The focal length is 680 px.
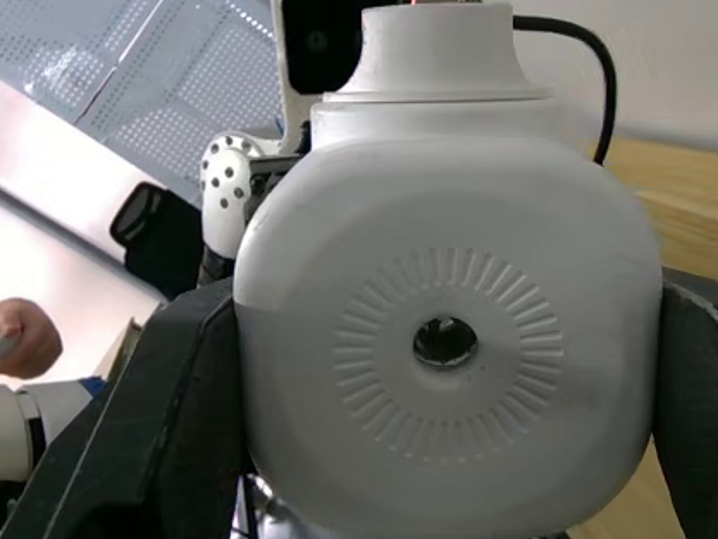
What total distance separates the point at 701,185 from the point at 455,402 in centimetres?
53.3

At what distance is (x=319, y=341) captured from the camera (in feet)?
0.287

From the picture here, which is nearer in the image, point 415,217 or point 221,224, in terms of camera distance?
point 415,217

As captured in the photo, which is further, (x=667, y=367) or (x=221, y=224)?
(x=221, y=224)

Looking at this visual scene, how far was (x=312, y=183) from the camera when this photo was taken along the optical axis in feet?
0.279

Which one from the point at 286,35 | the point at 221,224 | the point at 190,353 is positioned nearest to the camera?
the point at 190,353

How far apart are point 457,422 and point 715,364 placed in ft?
0.107

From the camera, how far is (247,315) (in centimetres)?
8.8

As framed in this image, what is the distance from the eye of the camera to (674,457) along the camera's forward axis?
0.286ft

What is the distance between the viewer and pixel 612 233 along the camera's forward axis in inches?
3.29

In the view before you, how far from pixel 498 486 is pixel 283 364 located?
3.3 centimetres

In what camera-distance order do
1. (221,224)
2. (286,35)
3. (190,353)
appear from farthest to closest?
(221,224) → (286,35) → (190,353)

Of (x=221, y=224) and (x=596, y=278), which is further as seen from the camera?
(x=221, y=224)

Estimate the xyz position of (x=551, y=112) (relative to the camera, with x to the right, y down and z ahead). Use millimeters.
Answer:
(26, -21, 88)

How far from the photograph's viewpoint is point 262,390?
90 mm

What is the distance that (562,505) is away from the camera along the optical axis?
9.2cm

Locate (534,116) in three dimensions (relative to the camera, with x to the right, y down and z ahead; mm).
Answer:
(23, -20, 87)

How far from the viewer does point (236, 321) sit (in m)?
0.091

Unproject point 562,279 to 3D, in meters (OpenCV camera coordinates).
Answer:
(0.026, 0.001, 0.084)

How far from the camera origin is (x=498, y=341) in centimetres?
8.7
